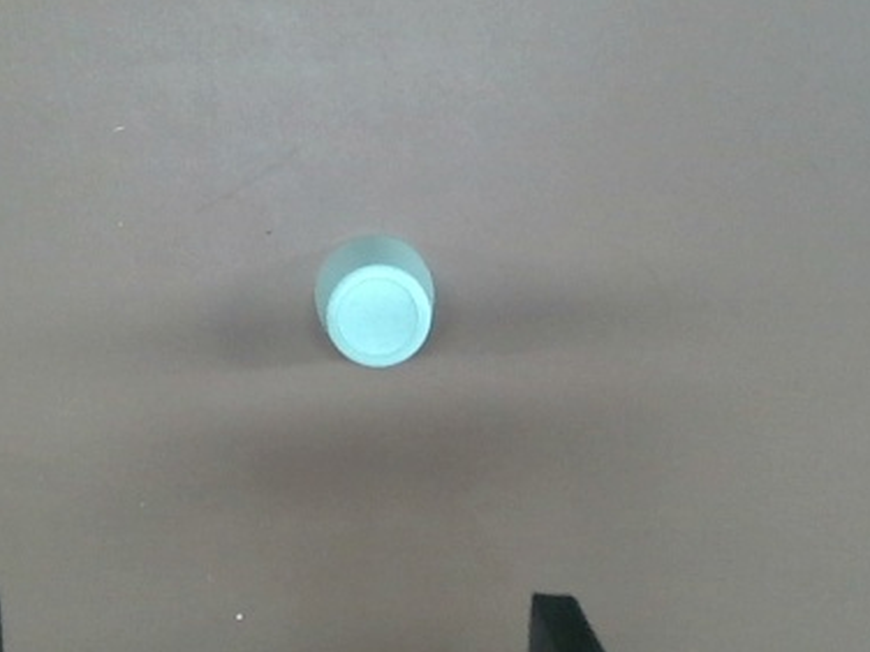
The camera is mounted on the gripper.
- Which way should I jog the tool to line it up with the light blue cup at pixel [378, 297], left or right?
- Looks like right.
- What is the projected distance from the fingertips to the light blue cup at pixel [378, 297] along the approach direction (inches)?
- Approx. 12.7in.
